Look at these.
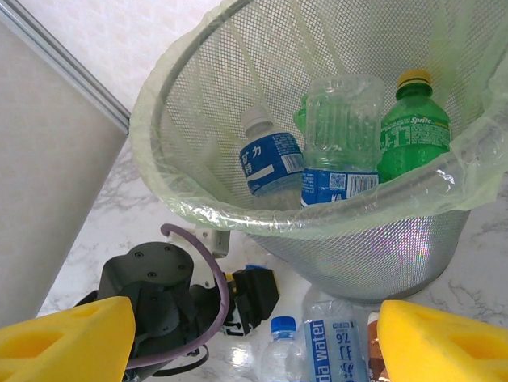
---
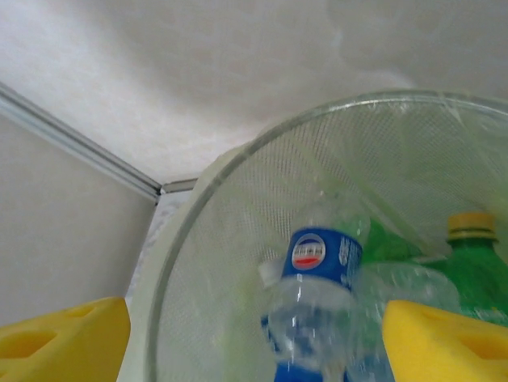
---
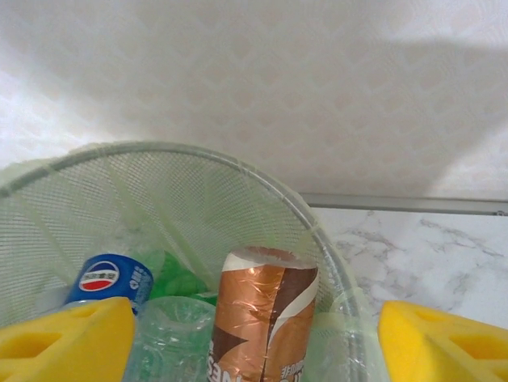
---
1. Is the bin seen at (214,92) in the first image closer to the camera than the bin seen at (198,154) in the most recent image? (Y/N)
N
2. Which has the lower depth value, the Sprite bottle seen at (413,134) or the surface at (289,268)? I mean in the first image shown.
Sprite bottle seen at (413,134)
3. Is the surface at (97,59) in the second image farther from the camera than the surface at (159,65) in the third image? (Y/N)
Y
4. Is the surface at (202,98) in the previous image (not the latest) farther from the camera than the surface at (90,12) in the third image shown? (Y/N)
Y
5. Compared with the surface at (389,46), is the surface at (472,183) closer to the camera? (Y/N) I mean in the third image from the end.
Y
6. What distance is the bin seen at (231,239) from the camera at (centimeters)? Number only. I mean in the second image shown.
27.5
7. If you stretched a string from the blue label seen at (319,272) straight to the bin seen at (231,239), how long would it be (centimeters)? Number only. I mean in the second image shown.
8.7
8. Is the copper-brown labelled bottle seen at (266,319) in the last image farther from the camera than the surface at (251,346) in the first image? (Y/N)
N
